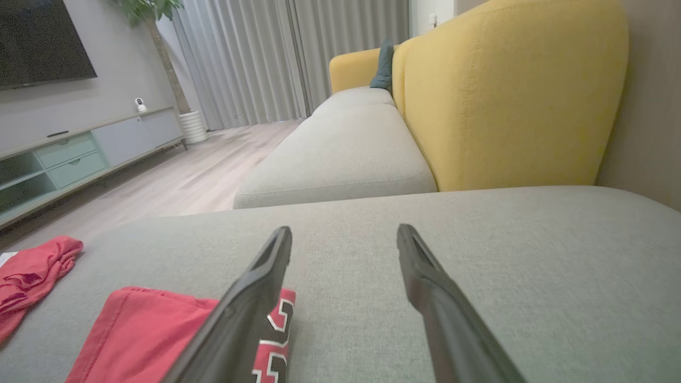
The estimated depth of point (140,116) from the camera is 241.5 centimetres.
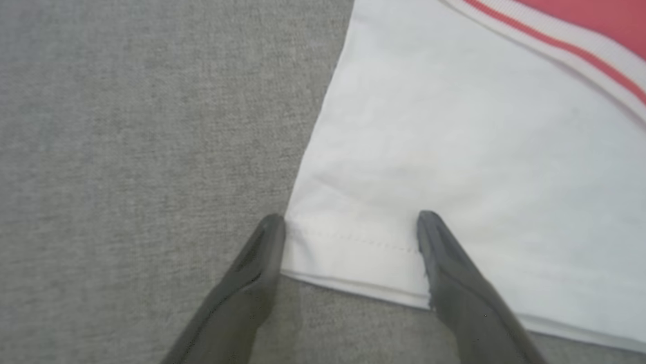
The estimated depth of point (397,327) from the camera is 9.0 centimetres.
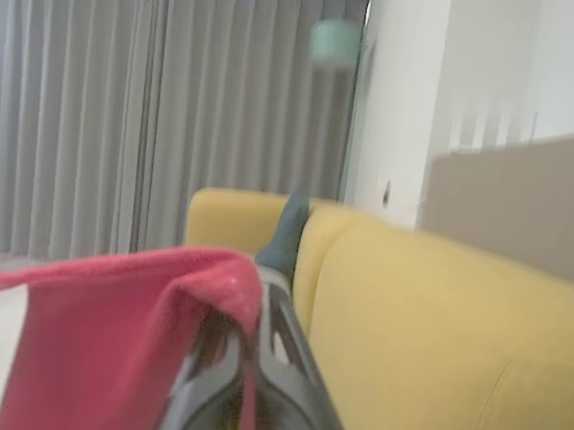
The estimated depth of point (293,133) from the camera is 367.8 centimetres.
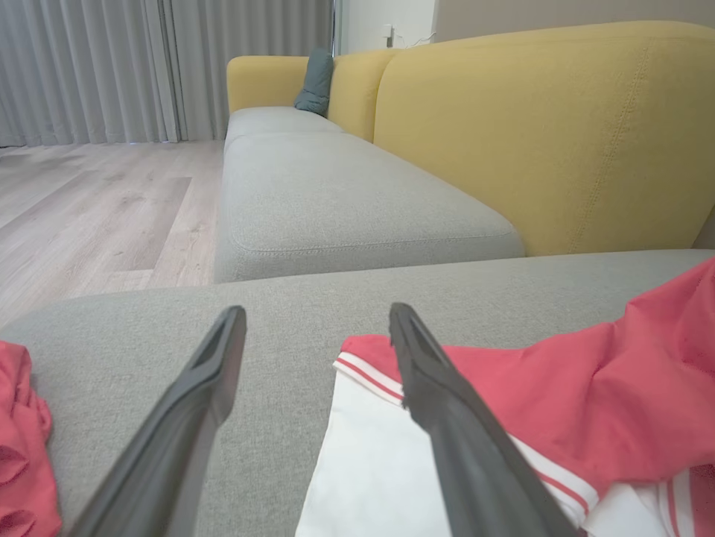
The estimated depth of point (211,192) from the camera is 194.7 centimetres.
